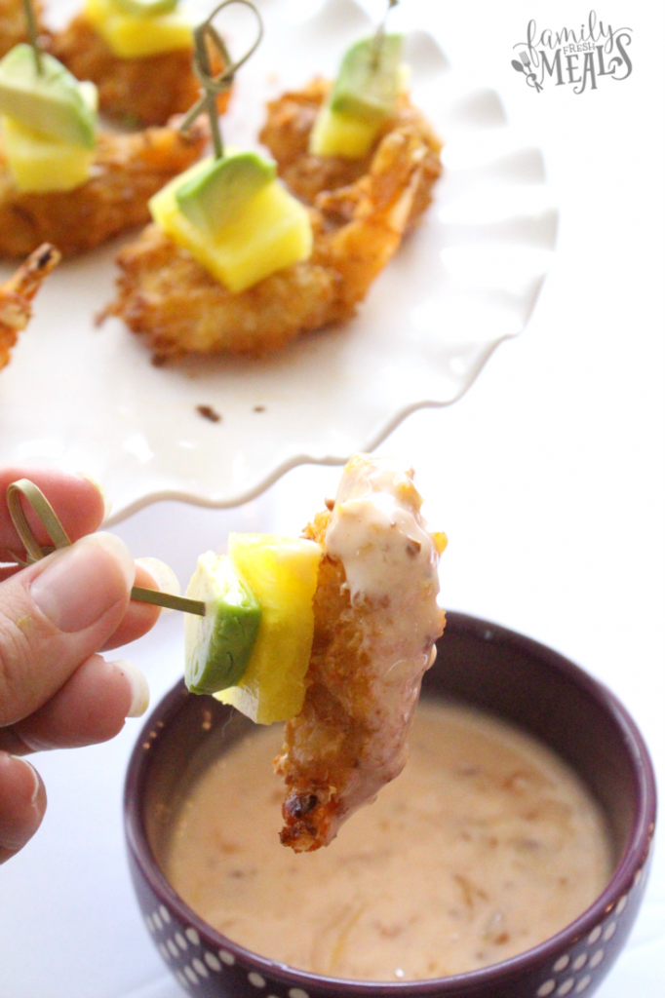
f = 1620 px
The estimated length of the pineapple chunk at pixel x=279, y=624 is 3 cm.
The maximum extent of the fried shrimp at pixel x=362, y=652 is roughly 7 cm.
